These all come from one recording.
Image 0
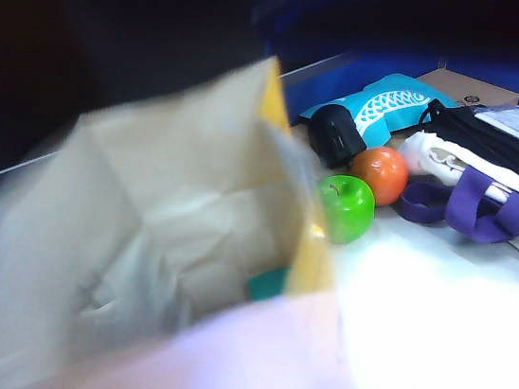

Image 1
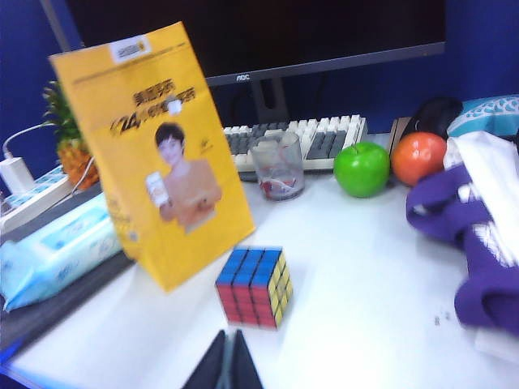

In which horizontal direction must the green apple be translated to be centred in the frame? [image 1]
left
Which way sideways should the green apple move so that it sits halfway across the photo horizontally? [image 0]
left
